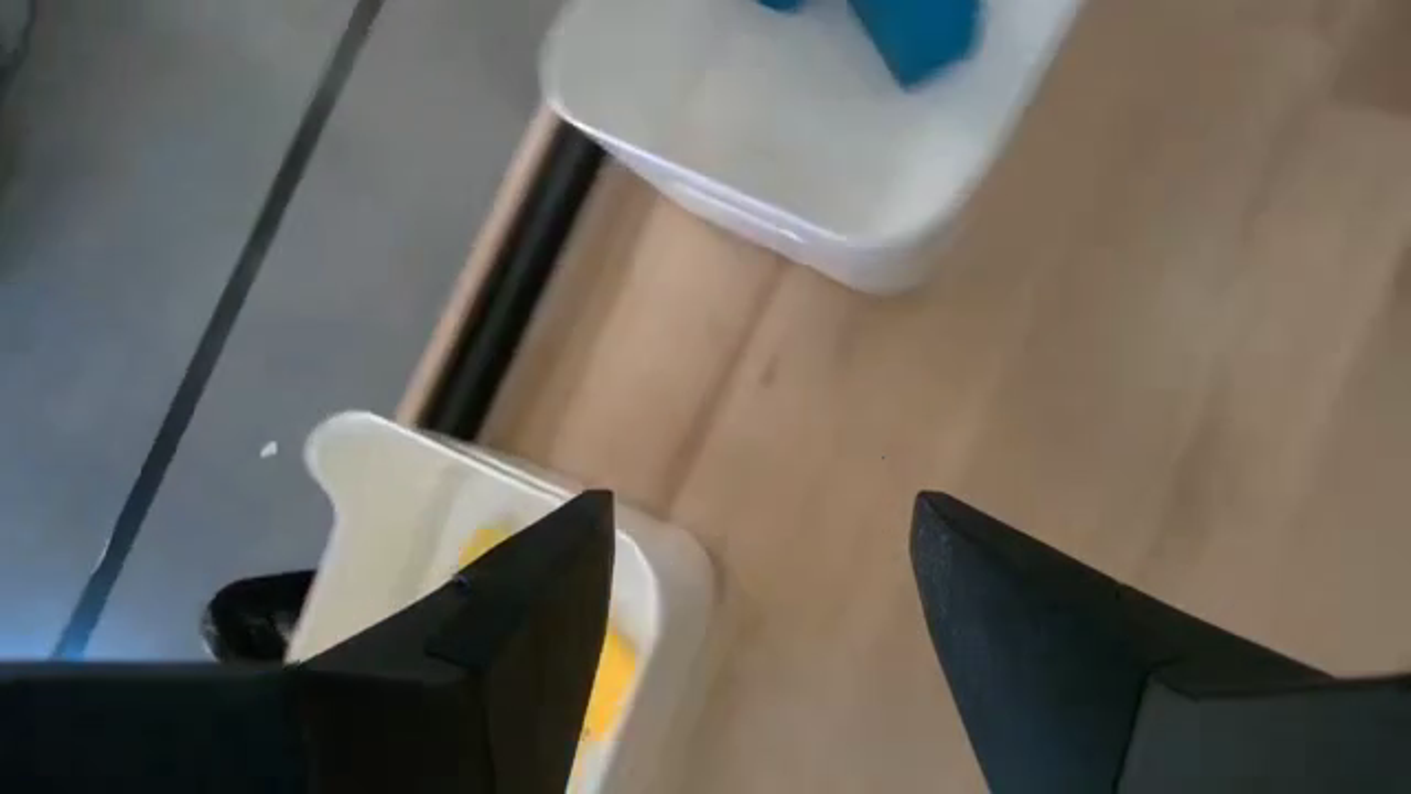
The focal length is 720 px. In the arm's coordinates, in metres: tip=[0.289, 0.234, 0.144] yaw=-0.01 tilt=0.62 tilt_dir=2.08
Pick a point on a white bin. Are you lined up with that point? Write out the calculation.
White bin: at (737, 98)
Spot straight below the gripper: (888, 531)
Offset right in the image ≈ -0.051 m
Offset up in the image ≈ 0.175 m
Image right, in the arm's axes = (cos(yaw), sin(yaw)) = (cos(-0.01), sin(-0.01)) = (1.000, -0.010)
Image up, in the arm's axes = (-sin(yaw), cos(yaw)) = (0.010, 1.000)
Move = offset right × image right + offset up × image up = -0.051 × (1.000, -0.010) + 0.175 × (0.010, 1.000) = (-0.049, 0.176) m
New position = tip + move = (0.289, 0.234) + (-0.049, 0.176) = (0.240, 0.410) m
Length of the move = √((-0.049)² + 0.176²) = 0.183 m
Lined up (within 0.02 m)? 0.183 ≥ 0.02, so no
